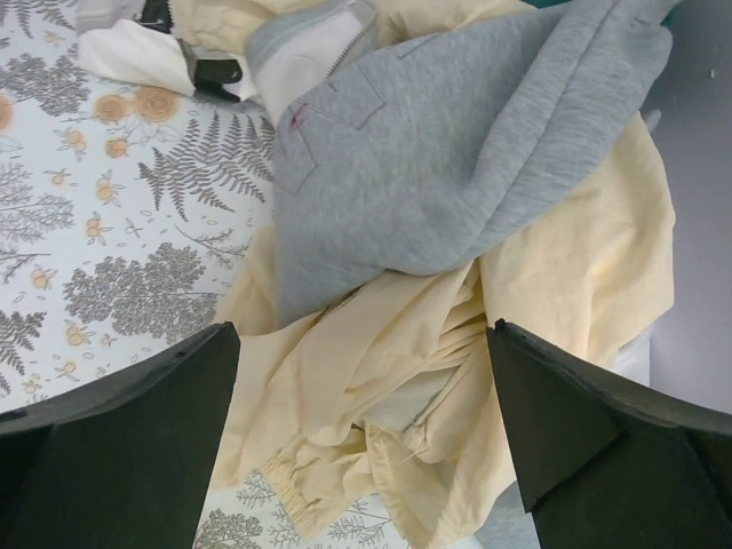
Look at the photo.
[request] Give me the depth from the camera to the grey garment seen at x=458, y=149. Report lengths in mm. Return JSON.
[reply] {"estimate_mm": 254}
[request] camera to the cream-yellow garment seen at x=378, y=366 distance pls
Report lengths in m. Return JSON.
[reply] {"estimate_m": 0.252}
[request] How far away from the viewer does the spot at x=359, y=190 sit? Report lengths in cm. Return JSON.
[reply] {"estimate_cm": 25.6}
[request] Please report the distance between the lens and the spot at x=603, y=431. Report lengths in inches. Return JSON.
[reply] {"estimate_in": 3.0}
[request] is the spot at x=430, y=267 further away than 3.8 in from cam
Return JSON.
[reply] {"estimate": true}
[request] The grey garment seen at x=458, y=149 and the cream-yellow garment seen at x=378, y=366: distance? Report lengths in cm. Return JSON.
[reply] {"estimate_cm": 13.2}
